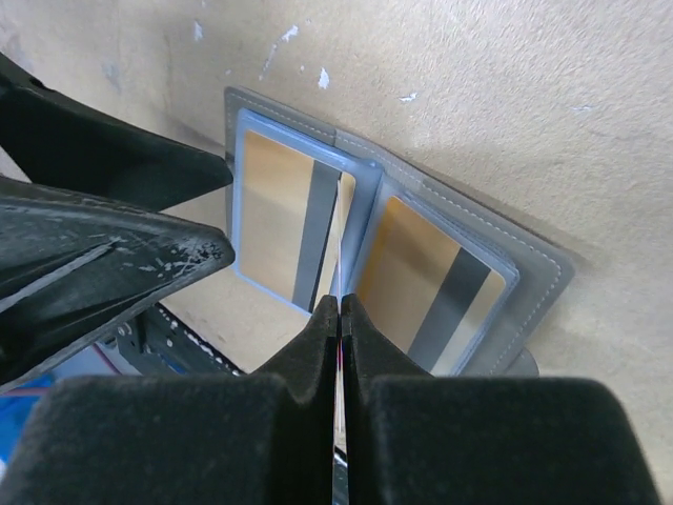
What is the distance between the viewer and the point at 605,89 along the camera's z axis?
0.113 metres

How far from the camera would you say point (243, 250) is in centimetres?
21.7

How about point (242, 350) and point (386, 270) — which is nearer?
point (386, 270)

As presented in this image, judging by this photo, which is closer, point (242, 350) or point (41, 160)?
point (41, 160)

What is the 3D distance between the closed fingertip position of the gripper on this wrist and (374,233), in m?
0.036

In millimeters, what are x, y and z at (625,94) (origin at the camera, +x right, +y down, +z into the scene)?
(77, -45, 111)

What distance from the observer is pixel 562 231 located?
0.450 ft

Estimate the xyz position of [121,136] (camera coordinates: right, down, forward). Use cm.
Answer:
(-9.2, -5.0, 16.9)

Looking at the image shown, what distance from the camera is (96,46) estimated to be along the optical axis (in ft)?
0.761

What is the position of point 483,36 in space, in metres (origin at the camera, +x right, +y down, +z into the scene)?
(0.042, -0.067, 0.124)

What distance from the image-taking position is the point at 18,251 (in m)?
0.113

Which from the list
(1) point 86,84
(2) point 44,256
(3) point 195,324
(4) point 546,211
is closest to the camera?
(2) point 44,256

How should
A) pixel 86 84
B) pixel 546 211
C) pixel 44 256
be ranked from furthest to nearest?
pixel 86 84
pixel 546 211
pixel 44 256

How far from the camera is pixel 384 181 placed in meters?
0.161

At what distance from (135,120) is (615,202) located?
248 millimetres

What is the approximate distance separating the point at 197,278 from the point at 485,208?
0.103 metres

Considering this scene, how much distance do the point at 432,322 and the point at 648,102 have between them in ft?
0.333

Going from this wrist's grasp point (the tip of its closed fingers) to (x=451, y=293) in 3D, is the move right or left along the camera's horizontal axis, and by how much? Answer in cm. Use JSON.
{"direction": "right", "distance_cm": 4.3}

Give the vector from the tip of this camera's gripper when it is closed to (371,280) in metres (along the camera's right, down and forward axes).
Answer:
(0.013, -0.006, 0.031)

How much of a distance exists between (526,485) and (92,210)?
4.79 inches

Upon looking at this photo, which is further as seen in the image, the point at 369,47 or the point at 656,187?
the point at 369,47

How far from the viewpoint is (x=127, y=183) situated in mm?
180

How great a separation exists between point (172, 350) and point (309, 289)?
219 mm

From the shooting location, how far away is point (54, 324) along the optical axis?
5.04 inches

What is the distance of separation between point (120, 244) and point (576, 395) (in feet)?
0.402

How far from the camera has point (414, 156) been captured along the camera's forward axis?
0.507ft

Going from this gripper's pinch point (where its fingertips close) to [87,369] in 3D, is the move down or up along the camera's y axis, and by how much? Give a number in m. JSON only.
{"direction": "down", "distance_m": 0.136}
